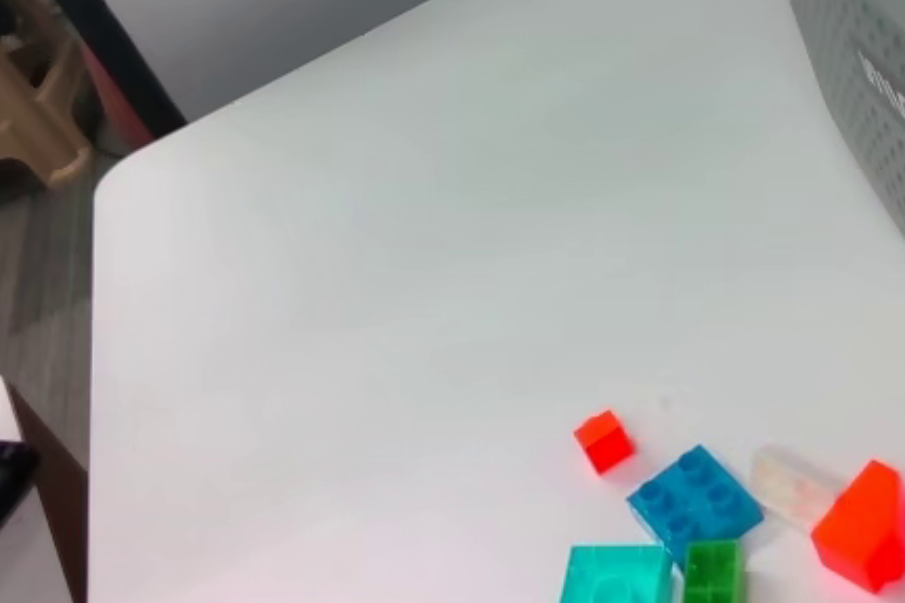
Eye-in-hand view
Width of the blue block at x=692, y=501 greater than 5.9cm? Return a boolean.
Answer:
false
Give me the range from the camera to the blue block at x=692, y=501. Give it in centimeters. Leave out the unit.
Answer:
39.9
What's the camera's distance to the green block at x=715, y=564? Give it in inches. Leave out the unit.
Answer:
14.8
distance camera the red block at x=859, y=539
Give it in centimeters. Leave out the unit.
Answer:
36.0
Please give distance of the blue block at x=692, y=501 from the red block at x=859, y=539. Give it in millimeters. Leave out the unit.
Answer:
57
